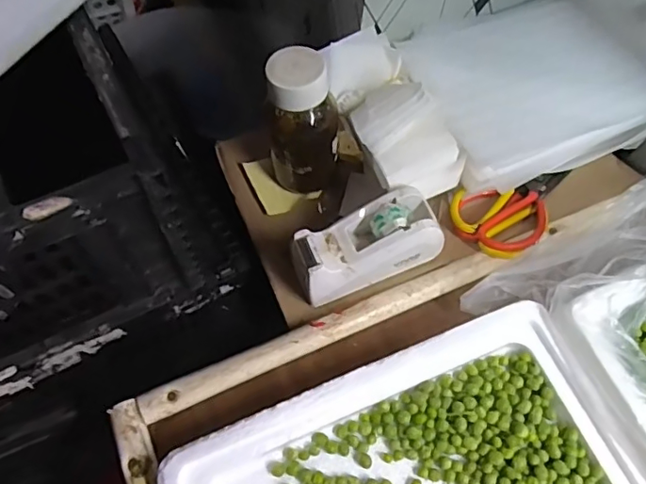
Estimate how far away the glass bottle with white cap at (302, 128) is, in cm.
52.1
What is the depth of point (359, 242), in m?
0.469
